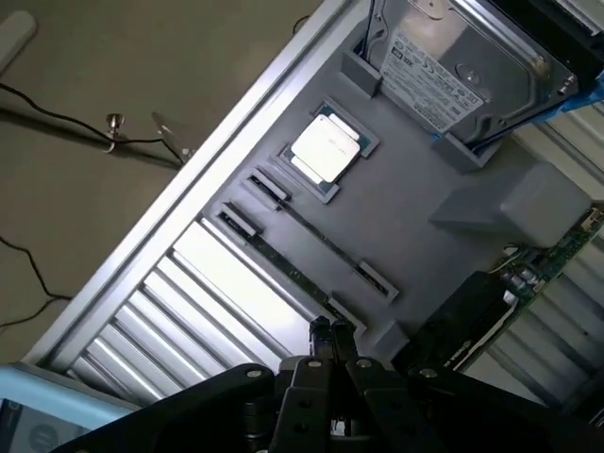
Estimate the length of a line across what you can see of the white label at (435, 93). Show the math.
Physical size ≈ 6.1 cm
Edges: (387, 54), (464, 118)
Apparent size = √((464 − 387)² + (118 − 54)²) = 100 px
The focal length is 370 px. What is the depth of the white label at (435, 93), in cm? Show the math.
Distance = focal length × physical size / apparent size = 370 × 6.1 / 100 = 22.6 cm
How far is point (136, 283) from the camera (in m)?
0.316
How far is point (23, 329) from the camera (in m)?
1.208
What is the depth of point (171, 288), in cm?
31.5
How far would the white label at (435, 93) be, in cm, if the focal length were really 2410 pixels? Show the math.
Distance = focal length × physical size / apparent size = 2410 × 6.1 / 100 = 147.0 cm
